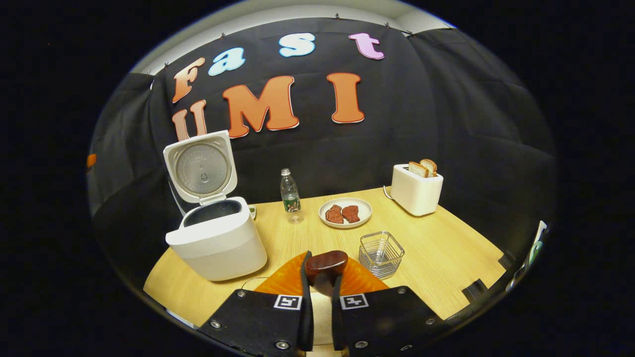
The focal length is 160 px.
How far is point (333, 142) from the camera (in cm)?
72.8
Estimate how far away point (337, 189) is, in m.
0.817
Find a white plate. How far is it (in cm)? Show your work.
Pixel: (347, 201)
Opposite edges: (318, 212), (371, 212)
Apparent span = 371 - 318 = 53 px
Actual span: about 20.5 cm
Distance = focal length * actual span / apparent span = 160 * 20.5 / 53 = 61.9 cm
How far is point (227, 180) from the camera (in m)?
0.481
